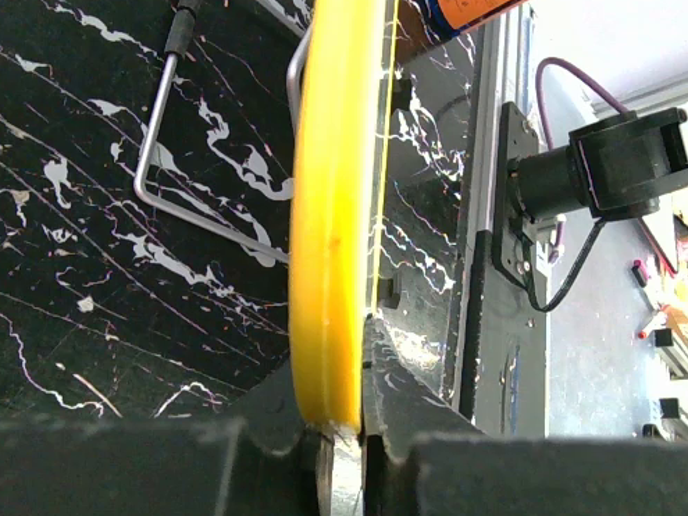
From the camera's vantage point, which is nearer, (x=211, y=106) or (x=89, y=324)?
(x=89, y=324)

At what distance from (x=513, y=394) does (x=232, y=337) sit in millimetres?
292

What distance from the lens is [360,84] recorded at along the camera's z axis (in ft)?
0.199

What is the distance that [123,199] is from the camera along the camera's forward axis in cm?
24.5

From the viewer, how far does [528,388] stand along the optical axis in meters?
0.487

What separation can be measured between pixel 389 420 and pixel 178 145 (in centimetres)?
22.7

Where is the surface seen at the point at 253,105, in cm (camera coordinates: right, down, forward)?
(-5.2, -8.8, 31.3)

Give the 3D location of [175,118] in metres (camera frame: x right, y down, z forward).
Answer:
(-0.084, -0.070, 0.273)

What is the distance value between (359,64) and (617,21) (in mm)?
825

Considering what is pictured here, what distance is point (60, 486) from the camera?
0.106 feet

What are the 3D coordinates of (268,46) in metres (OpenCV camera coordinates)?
(-0.046, -0.129, 0.331)

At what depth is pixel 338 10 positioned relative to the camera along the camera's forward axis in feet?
0.201

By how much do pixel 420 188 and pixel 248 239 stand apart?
18.2 centimetres

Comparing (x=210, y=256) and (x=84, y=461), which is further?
(x=210, y=256)

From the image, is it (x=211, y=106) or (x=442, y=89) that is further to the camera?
(x=442, y=89)

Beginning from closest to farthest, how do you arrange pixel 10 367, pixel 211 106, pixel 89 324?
pixel 10 367 → pixel 89 324 → pixel 211 106

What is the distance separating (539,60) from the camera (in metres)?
0.670

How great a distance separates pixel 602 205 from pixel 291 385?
1.438 feet

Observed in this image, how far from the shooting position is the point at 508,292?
1.608ft

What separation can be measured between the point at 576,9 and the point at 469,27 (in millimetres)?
327

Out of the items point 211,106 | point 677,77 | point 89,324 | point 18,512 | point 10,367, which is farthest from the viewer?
point 677,77

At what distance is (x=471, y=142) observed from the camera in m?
0.508

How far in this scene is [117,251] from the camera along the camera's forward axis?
23.9 cm
